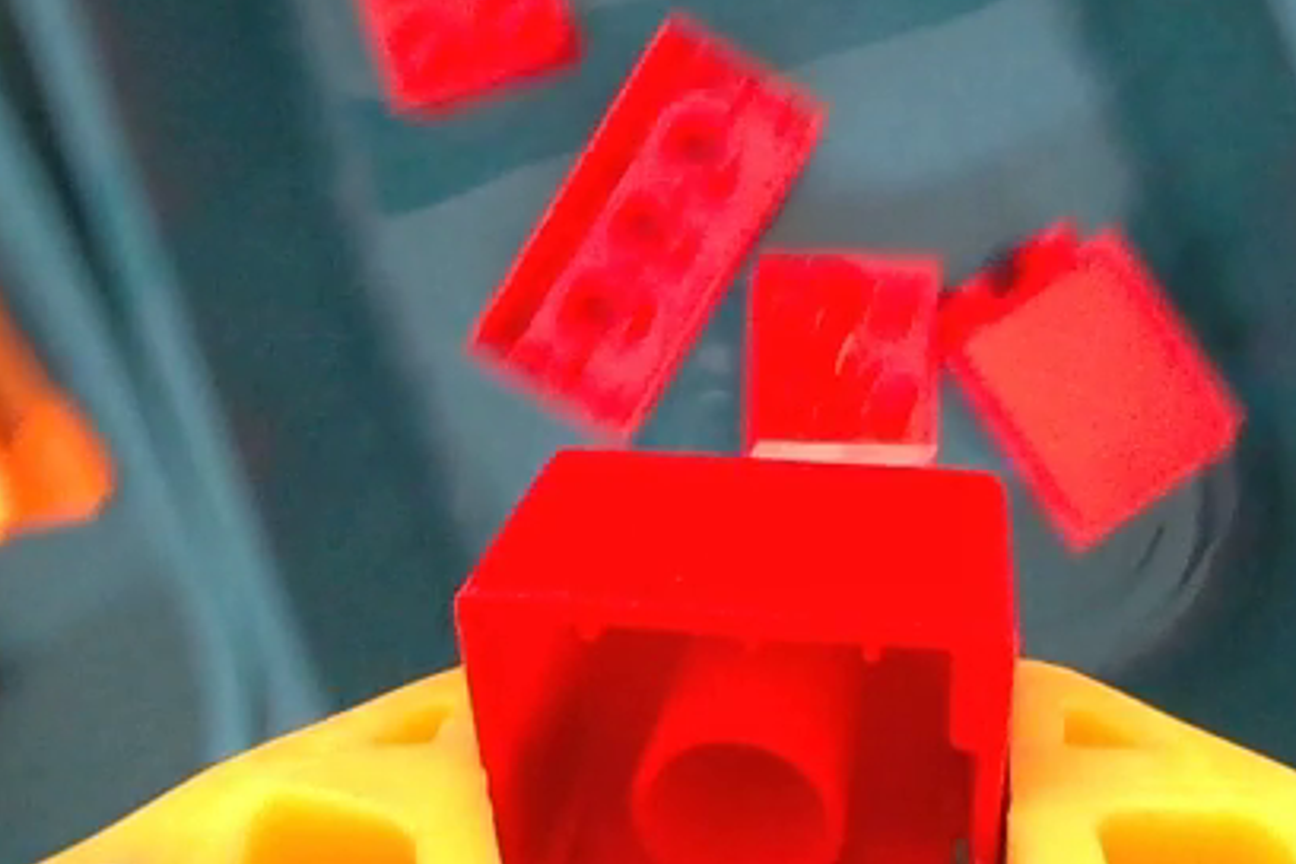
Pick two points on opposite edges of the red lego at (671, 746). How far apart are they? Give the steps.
Real span: about 3.0 cm
Endpoints: (481, 746), (1008, 746)
Span in pixels = 1008 - 481 = 527 px
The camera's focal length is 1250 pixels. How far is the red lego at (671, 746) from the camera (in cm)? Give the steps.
Distance from the camera = focal length * real span / span in pixels = 1250 * 3.0 / 527 = 7.1 cm
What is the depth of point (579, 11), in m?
0.233
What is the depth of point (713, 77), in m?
0.210
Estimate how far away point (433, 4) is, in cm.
21.6
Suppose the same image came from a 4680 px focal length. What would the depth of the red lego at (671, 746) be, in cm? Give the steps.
Distance from the camera = focal length * real span / span in pixels = 4680 * 3.0 / 527 = 26.6 cm
